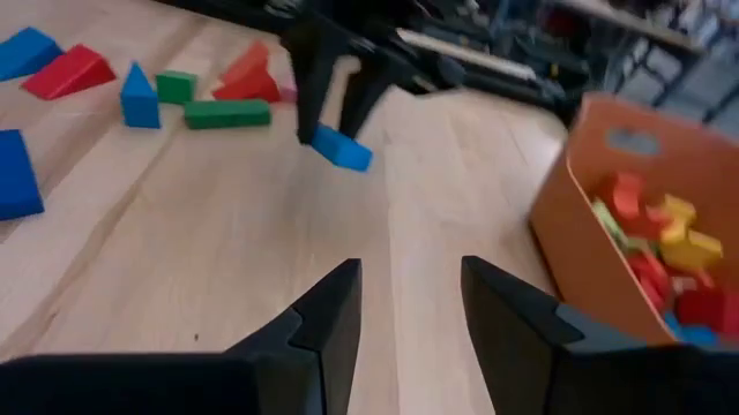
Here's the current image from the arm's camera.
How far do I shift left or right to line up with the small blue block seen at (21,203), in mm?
left 219 millimetres
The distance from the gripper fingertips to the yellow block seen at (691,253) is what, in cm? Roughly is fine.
approx. 34 centimetres
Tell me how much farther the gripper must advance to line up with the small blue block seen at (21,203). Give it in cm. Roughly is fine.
approx. 11 centimetres
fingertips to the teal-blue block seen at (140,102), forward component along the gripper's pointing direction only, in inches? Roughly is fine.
approx. 8 inches
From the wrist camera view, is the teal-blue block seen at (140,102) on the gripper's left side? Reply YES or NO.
YES
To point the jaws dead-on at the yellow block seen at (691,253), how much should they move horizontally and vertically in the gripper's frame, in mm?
right 265 millimetres, then down 93 millimetres
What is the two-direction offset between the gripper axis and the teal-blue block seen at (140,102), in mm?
left 195 millimetres, then up 32 millimetres
